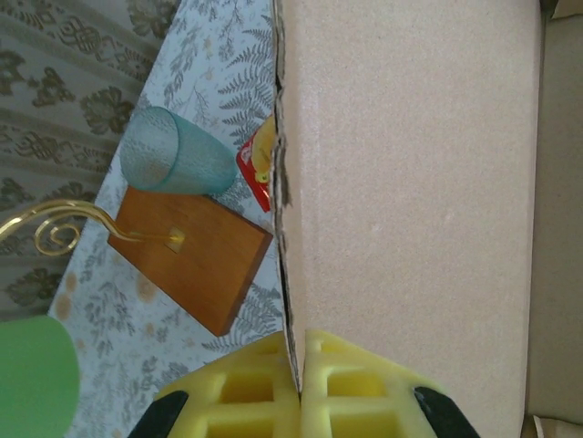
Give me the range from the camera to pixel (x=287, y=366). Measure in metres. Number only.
0.072

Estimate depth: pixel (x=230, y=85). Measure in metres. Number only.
0.405

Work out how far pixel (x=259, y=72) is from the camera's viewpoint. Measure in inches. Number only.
15.3

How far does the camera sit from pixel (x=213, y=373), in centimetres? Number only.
7.0

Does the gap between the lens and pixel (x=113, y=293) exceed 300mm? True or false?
True.

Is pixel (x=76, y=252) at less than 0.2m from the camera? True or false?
False.

